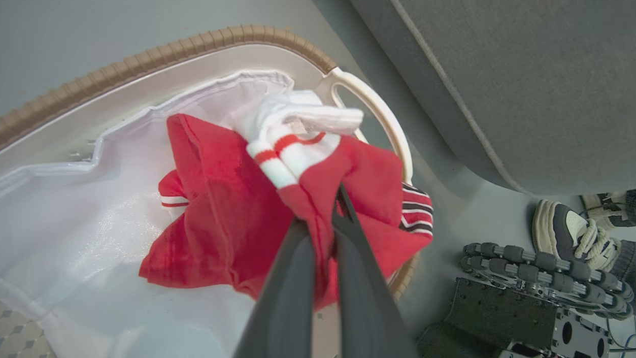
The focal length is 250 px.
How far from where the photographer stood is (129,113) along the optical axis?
15.7 cm

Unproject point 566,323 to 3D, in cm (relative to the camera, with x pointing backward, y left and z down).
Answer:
(-25.2, -26.7, 15.5)

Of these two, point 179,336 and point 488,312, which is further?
point 488,312

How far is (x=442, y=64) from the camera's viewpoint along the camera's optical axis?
28.4cm

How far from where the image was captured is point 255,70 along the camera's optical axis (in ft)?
0.615

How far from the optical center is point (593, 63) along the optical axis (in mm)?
193

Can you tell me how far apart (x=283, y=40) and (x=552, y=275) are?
385 mm

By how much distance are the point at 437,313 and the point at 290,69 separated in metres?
0.423

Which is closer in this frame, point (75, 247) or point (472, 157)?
point (75, 247)

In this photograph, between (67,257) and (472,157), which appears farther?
(472,157)

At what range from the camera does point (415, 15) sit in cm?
26.9

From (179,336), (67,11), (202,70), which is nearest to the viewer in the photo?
(202,70)

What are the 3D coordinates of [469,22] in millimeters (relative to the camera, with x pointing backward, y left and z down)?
(-236, -152, -157)

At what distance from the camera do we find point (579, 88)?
0.210m

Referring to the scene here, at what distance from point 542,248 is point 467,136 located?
0.388m

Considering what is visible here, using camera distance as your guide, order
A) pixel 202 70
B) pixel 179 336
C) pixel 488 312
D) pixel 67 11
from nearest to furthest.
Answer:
pixel 202 70 → pixel 179 336 → pixel 67 11 → pixel 488 312

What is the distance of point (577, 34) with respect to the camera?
0.617 ft

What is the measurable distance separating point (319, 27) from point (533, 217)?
0.584 metres

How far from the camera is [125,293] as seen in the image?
20.0 cm

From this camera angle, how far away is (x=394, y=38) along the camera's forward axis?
1.037ft

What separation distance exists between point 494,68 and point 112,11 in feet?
1.393

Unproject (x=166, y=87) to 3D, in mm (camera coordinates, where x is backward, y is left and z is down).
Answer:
(-161, 101, -61)

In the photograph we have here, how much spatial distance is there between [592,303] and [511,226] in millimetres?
268
